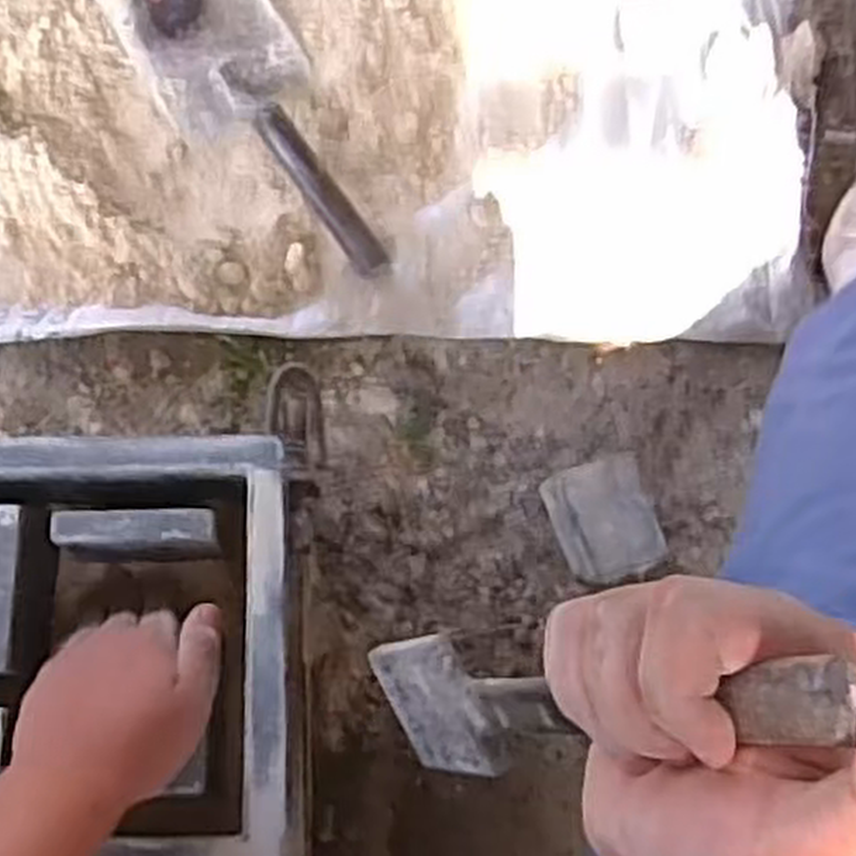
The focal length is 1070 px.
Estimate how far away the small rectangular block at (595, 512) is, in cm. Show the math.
Edge pixels: (584, 462), (631, 581)
Actual size: about 8.5 cm
Apparent size = sqrt((631 - 584)^2 + (581 - 462)^2) = 128 px
Depth = focal length * actual size / apparent size = 1070 * 8.5 / 128 = 71.1 cm
